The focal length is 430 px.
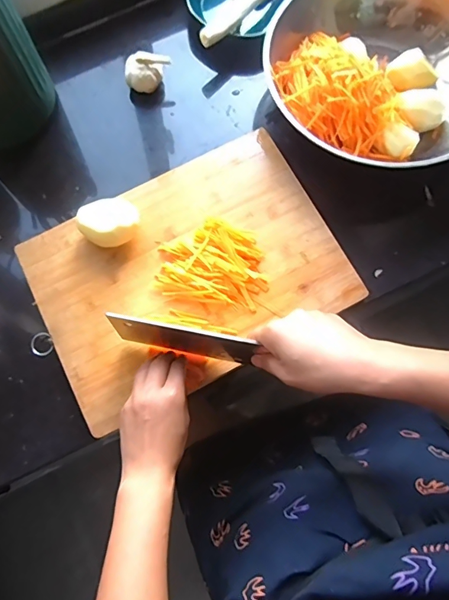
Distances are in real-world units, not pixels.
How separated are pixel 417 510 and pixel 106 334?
1.216 ft

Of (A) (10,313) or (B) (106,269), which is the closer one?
(B) (106,269)

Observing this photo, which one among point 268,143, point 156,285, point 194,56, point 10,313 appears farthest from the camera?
point 10,313

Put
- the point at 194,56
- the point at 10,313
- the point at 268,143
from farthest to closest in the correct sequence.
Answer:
the point at 10,313 → the point at 194,56 → the point at 268,143

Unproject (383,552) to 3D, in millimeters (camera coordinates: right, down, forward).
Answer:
(122, 196, 331)

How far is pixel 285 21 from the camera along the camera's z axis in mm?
647

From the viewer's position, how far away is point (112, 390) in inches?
19.44

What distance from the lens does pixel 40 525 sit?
3.797 ft

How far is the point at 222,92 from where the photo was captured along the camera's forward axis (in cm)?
64.9

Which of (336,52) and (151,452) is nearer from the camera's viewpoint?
(151,452)

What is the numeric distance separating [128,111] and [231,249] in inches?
11.18

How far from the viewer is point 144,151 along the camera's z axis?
0.619m

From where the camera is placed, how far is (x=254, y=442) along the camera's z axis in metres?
0.645

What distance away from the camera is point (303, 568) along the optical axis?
36.9 cm

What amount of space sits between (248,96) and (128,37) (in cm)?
21.5

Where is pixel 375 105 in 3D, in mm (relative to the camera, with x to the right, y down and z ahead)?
(188, -244, 568)

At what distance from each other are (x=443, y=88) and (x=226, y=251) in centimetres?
39.0

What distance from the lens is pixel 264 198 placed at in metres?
0.572

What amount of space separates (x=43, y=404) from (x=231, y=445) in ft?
0.952

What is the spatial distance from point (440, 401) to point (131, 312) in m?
0.344

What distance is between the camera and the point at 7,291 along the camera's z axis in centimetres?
84.8

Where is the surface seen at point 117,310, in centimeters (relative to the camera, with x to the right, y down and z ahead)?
(-13.5, 1.3, 52.5)

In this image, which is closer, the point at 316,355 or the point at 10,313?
the point at 316,355
